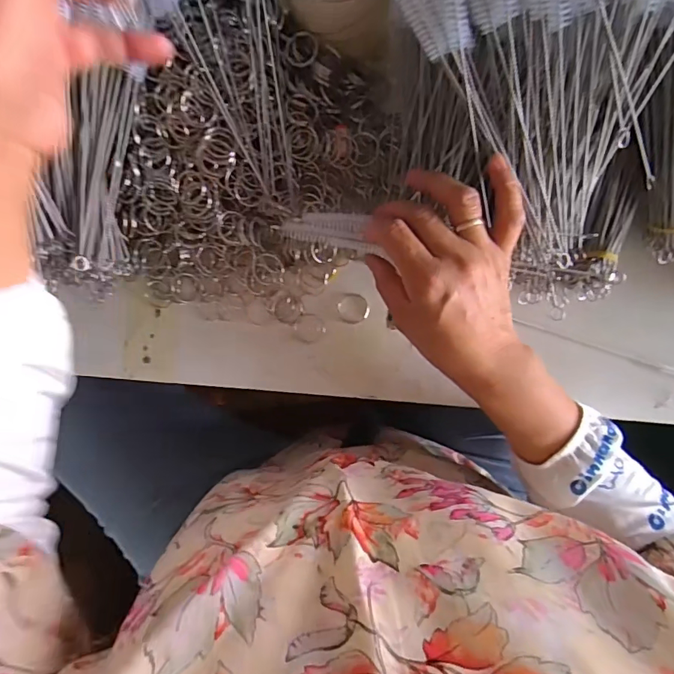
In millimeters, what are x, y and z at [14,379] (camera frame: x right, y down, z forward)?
(-159, 21, 227)

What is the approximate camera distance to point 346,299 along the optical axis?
372 mm

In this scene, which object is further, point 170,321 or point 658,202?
point 170,321

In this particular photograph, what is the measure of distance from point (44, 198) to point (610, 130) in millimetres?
378

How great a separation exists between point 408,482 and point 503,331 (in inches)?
4.47

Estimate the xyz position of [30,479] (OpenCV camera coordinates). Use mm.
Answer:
(-174, 81, 262)

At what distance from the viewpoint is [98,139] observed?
1.098 ft

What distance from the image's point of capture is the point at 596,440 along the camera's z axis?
29.5 centimetres

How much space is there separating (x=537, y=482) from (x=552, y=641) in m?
0.139

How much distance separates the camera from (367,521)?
24.0 cm

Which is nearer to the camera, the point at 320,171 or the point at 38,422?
the point at 38,422

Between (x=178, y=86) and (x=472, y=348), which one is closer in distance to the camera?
(x=472, y=348)

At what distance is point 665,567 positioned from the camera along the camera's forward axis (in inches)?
10.96

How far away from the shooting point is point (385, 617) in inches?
7.30

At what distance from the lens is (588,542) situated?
22.4cm

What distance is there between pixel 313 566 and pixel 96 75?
35.0 centimetres

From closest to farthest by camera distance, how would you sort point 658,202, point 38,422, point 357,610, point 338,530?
1. point 357,610
2. point 338,530
3. point 38,422
4. point 658,202

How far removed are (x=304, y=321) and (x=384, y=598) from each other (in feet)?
0.740

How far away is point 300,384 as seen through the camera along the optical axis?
384mm

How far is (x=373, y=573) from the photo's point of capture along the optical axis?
20.6 centimetres

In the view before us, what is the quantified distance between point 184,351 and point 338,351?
0.129m

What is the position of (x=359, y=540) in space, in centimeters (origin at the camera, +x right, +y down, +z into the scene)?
(1.1, 9.8, 22.2)

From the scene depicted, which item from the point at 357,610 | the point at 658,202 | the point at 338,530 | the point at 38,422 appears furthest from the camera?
the point at 658,202
